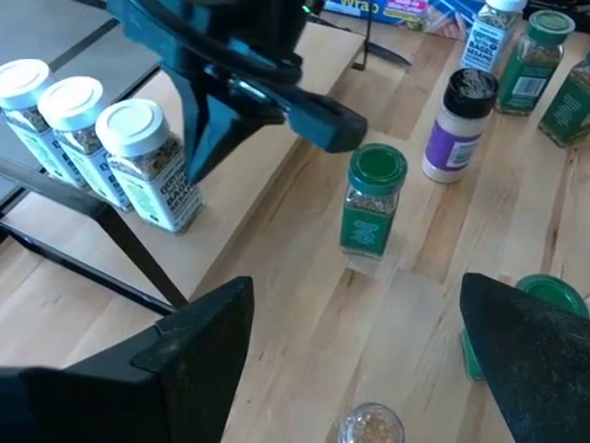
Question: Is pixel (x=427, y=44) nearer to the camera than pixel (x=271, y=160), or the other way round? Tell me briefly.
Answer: The nearer to the camera, of pixel (x=271, y=160) and pixel (x=427, y=44), is pixel (x=271, y=160).

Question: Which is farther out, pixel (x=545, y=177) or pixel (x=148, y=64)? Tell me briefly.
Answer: For pixel (x=545, y=177) versus pixel (x=148, y=64), the deeper object is pixel (x=148, y=64).

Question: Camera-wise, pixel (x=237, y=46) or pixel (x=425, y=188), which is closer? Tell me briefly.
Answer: Of pixel (x=425, y=188) and pixel (x=237, y=46), the one nearer the lens is pixel (x=237, y=46).

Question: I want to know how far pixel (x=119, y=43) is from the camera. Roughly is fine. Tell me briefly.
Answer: The camera is separated from pixel (x=119, y=43) by 202 cm.

